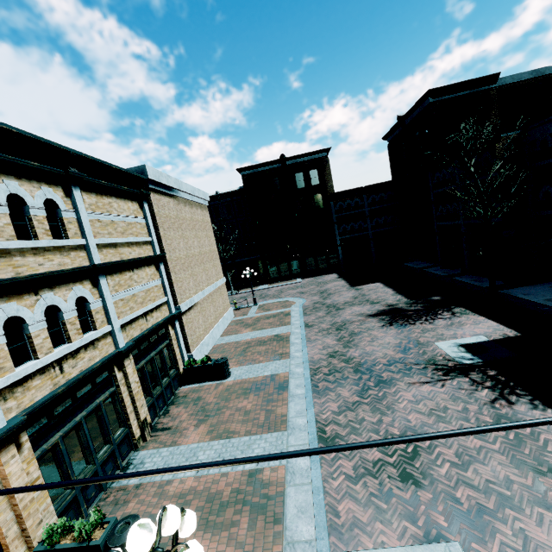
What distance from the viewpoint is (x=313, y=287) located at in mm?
29375

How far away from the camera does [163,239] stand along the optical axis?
13.9 meters

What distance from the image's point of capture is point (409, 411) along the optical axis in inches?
336

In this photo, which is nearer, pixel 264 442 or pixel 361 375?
pixel 264 442

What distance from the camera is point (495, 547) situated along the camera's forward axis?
486cm

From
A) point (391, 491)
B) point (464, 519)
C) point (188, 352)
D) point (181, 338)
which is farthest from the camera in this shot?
point (188, 352)

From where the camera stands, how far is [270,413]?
31.7 ft

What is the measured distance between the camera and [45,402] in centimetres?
624

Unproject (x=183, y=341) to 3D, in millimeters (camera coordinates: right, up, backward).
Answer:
(-4863, -3416, -14477)

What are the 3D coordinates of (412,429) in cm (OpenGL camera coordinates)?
(389, -436, -785)

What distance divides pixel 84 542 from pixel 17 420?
2.74 meters

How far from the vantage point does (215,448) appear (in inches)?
333

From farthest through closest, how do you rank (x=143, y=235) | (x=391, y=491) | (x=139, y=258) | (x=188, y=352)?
(x=188, y=352)
(x=143, y=235)
(x=139, y=258)
(x=391, y=491)

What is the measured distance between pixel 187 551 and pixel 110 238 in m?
9.64

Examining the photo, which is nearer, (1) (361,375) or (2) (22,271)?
(2) (22,271)

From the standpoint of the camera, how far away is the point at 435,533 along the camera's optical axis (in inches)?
207

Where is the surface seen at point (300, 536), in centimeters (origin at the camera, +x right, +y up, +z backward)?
(49, -523, -555)

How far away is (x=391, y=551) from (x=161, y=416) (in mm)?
8804

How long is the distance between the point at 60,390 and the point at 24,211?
14.9 feet

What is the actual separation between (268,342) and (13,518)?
1178 centimetres

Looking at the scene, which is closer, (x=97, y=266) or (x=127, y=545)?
(x=127, y=545)

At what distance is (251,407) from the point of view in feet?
33.6

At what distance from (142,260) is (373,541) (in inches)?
443
